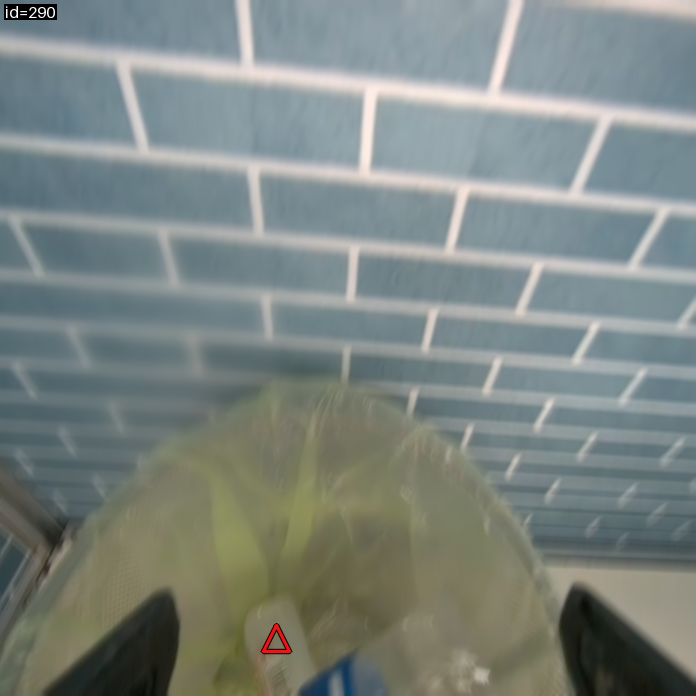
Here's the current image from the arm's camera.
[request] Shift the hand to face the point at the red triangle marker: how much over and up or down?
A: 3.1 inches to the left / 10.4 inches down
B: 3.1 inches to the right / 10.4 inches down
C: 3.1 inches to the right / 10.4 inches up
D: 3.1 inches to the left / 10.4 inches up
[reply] A
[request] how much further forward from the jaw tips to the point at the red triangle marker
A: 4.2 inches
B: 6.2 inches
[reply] B
